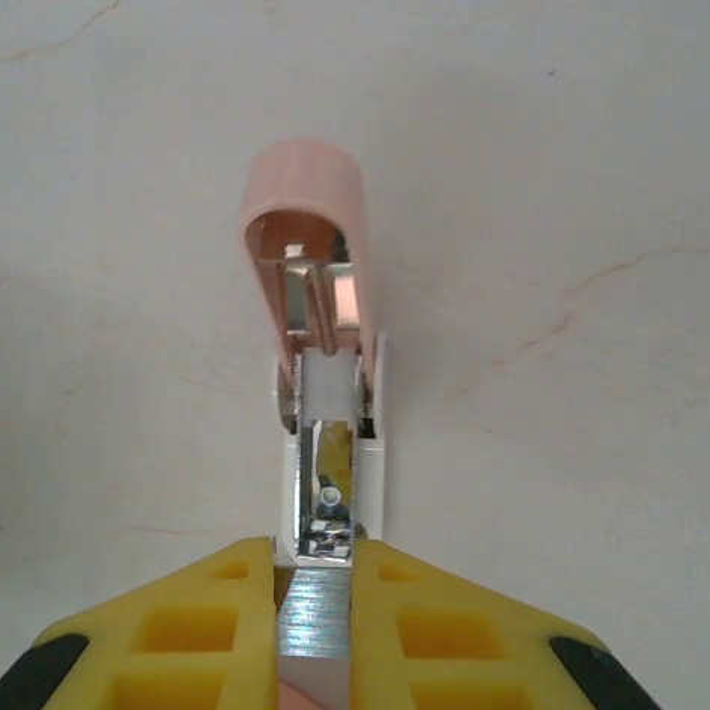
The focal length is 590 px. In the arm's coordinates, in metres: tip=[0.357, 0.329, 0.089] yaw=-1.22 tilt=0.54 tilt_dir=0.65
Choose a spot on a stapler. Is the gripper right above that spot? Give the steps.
Stapler: at (328, 436)
Going straight down, the gripper lands at: (352, 506)
Offset right in the picture: about -0.006 m
Offset up in the picture: about 0.017 m
Picture right, in the arm's axes = (cos(yaw), sin(yaw)) = (cos(-1.22), sin(-1.22)) = (0.344, -0.939)
Picture up, in the arm's axes = (-sin(yaw), cos(yaw)) = (0.939, 0.344)
Move = offset right * picture right + offset up * picture up = -0.006 * (0.344, -0.939) + 0.017 * (0.939, 0.344) = (0.014, 0.011) m
Target = tip + move = (0.357, 0.329) + (0.014, 0.011) = (0.371, 0.340) m
Distance to move = sqrt(0.014^2 + 0.011^2) = 0.018 m
Lined up (within 0.02 m)? 0.018 < 0.02, so yes
